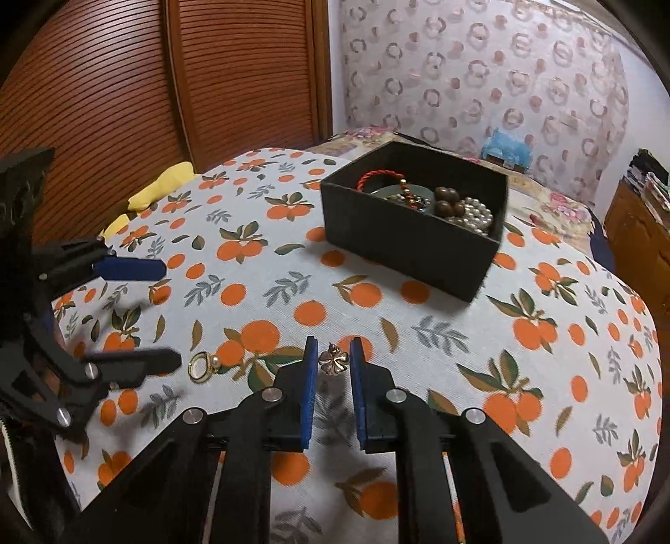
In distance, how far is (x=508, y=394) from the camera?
0.389ft

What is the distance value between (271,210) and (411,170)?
0.154m

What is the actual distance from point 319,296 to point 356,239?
52 millimetres

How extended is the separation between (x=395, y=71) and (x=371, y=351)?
7.149 feet

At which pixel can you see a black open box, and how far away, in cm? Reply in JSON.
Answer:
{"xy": [413, 218], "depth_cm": 14.9}

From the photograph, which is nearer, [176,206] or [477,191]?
[477,191]

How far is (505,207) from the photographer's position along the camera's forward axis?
153 mm

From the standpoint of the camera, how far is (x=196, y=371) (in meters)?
0.141

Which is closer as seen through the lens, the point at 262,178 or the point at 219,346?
the point at 219,346

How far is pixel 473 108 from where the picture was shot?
1362 mm

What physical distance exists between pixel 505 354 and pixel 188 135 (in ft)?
3.187

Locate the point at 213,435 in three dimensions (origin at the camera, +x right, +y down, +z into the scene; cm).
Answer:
(-3.7, 4.7, 6.2)

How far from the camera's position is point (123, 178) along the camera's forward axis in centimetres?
56.4

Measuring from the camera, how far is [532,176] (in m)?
1.389

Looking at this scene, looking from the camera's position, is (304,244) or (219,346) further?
(304,244)

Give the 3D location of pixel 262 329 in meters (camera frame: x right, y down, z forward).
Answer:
(-0.046, 0.031, 0.163)

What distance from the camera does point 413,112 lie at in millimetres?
1645

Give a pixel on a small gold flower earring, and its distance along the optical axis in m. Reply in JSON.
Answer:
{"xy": [333, 360], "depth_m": 0.128}

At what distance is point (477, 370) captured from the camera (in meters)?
0.133
